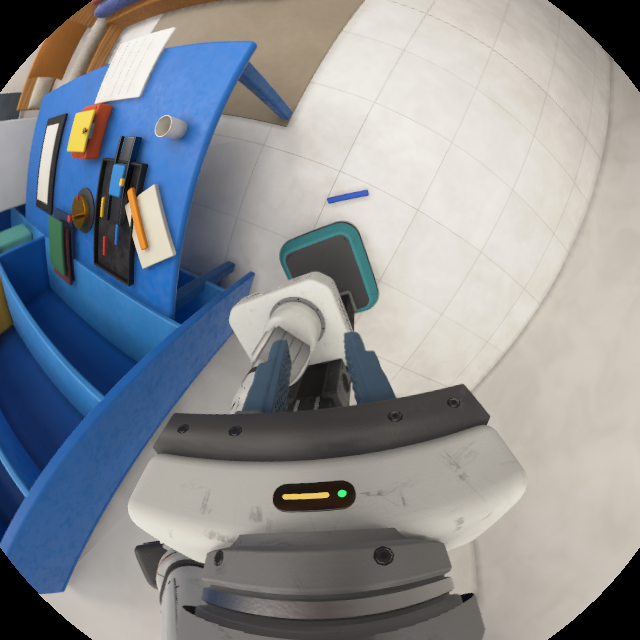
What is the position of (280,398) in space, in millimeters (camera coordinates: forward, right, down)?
(111, -19, 38)

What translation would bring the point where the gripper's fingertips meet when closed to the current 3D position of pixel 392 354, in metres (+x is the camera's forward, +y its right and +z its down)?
(1.499, 0.531, 0.232)

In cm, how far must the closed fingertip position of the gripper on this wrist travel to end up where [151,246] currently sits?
86.8

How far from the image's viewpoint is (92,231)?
71.9 centimetres

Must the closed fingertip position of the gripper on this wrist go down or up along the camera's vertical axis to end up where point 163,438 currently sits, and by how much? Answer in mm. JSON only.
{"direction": "down", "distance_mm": 21}

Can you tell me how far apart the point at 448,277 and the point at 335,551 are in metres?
1.575

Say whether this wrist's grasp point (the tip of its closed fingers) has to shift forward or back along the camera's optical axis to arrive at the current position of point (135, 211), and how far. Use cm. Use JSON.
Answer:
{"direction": "forward", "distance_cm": 44.8}

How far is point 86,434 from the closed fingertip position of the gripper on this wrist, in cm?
71.6

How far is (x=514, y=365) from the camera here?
135.6 centimetres

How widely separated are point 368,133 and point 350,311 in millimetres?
1017

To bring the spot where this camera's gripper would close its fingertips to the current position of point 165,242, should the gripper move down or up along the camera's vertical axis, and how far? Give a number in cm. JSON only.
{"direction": "up", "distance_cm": 29.2}

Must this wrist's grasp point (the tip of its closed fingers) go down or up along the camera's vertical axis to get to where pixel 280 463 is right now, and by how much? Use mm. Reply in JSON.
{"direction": "down", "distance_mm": 18}

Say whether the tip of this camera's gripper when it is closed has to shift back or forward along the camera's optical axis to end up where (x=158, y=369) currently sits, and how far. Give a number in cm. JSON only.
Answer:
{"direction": "forward", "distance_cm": 55.9}

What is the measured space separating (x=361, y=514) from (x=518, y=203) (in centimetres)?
178.0

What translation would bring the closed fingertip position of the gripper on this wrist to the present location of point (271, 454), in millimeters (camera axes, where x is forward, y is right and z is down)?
(-105, -11, 17)

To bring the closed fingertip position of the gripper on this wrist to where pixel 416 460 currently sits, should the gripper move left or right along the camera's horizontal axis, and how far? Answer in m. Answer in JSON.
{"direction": "right", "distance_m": 0.026}

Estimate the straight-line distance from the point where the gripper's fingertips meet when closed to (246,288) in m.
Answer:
1.411

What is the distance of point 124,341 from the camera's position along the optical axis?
963 millimetres

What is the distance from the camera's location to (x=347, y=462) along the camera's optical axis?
5.2 cm

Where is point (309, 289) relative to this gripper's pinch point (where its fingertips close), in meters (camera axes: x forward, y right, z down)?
(0.457, -0.026, -0.100)
